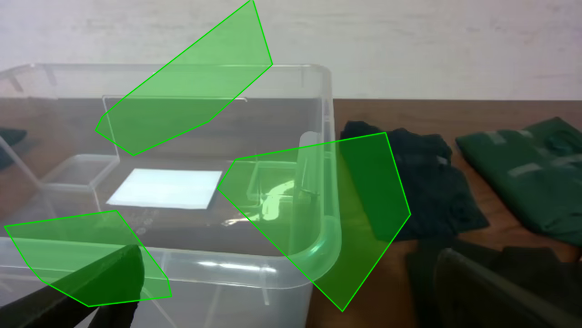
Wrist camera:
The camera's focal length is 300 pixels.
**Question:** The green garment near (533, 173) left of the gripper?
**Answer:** Nope.

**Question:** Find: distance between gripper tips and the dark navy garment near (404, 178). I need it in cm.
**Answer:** 28.0cm.

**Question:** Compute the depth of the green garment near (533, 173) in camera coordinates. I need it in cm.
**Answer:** 32.5cm.

